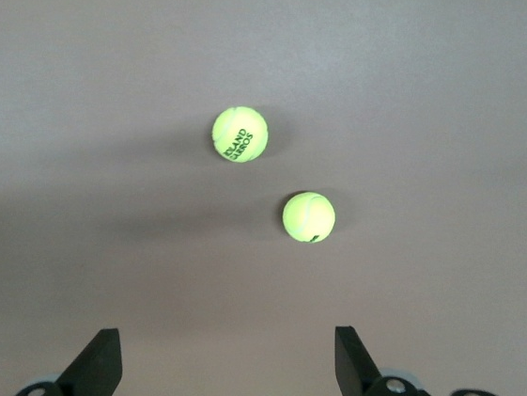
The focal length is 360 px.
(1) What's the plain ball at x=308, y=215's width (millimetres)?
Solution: Just about 69 millimetres.
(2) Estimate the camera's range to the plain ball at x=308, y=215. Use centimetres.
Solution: The depth is 46.2 centimetres.
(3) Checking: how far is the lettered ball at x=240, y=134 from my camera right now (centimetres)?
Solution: The lettered ball at x=240, y=134 sits about 42.8 centimetres away.
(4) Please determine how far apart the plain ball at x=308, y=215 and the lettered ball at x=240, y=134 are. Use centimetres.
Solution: Best guess: 13.4 centimetres.
